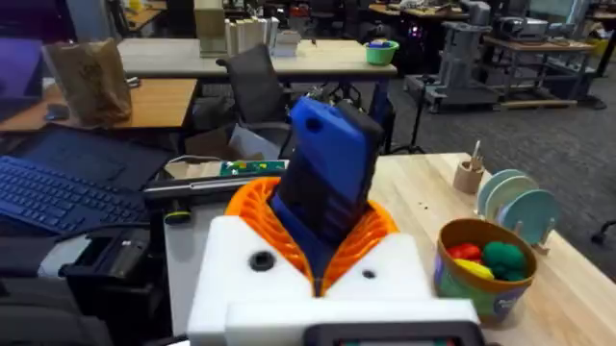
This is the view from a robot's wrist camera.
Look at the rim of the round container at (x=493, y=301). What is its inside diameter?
13.1 centimeters

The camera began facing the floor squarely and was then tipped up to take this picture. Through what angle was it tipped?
62 deg

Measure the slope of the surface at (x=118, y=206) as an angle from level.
13 deg

